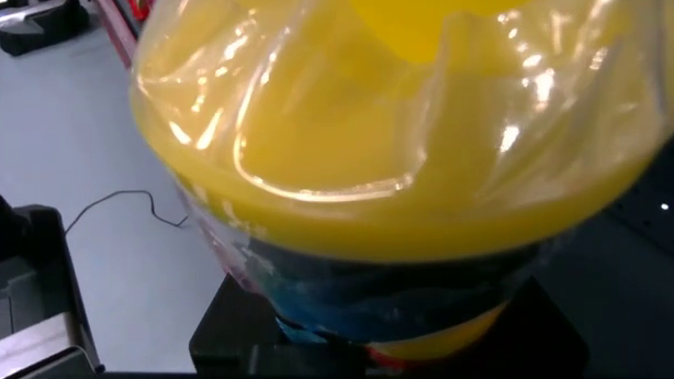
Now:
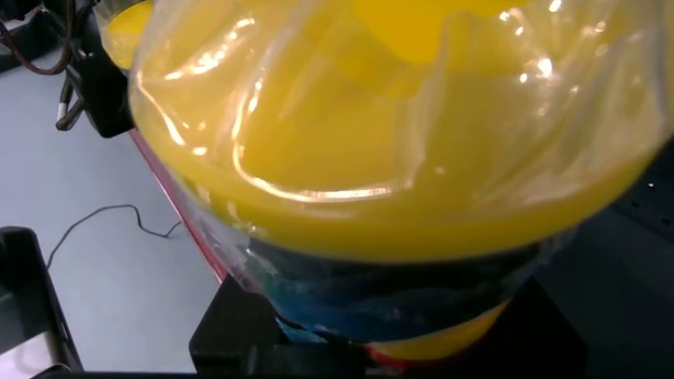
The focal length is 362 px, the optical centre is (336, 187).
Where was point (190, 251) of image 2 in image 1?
[200, 242]
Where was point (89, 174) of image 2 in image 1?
[108, 157]
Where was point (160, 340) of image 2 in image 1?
[164, 328]
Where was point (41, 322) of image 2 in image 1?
[61, 302]
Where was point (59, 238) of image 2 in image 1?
[74, 218]
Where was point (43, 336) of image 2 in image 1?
[62, 317]
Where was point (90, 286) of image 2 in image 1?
[100, 268]
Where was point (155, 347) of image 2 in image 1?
[158, 335]
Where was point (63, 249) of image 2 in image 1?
[76, 229]
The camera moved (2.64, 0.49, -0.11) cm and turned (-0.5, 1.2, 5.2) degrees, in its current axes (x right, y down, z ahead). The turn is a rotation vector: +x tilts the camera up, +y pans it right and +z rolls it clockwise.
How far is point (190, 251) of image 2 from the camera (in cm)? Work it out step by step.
Same point in image 1: (200, 242)
Lens distortion: small
Corrected for the turn = (200, 242) rotated by (0.5, -1.2, -5.2) degrees = (197, 252)
Parallax in x = 197 - 190 = 7 px, too small to triangulate
Estimated depth ~ 133.3 cm
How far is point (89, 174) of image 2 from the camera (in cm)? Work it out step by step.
Same point in image 1: (108, 157)
Lens distortion: small
Corrected for the turn = (108, 157) rotated by (0.5, -1.2, -5.2) degrees = (95, 175)
Parallax in x = 95 - 89 = 6 px, too small to triangulate
Estimated depth ~ 163.7 cm
